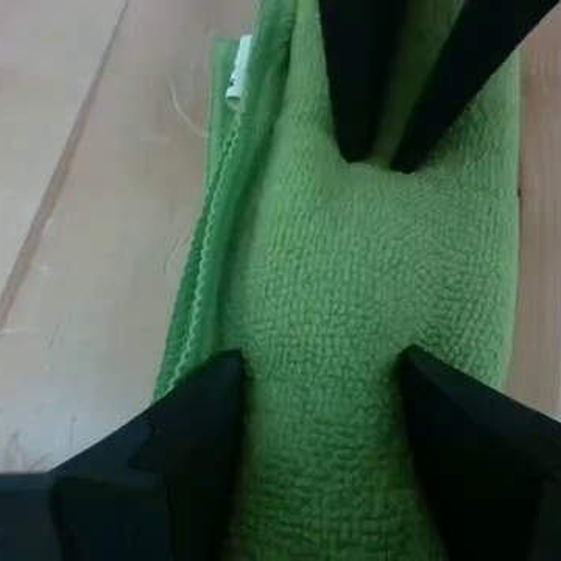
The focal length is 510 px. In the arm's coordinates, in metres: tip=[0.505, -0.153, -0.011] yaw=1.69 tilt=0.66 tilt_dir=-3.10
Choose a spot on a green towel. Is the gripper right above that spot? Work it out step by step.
Green towel: pixel (366, 265)
Going straight down, the gripper lands at: (315, 373)
Gap right in the picture ≈ 0.009 m
Gap up in the picture ≈ 0.020 m
Picture right, in the arm's axes = (cos(yaw), sin(yaw)) = (cos(1.69), sin(1.69)) = (-0.119, 0.993)
Picture up, in the arm's axes = (-sin(yaw), cos(yaw)) = (-0.993, -0.119)
Move = gap right * picture right + gap up * picture up = 0.009 * (-0.119, 0.993) + 0.020 * (-0.993, -0.119) = (-0.021, 0.007) m
Goal = tip + move = (0.505, -0.153) + (-0.021, 0.007) = (0.484, -0.146) m
Distance to move = sqrt((-0.021)^2 + 0.007^2) = 0.022 m
Lined up (within 0.02 m)? 0.022 >= 0.02, so no
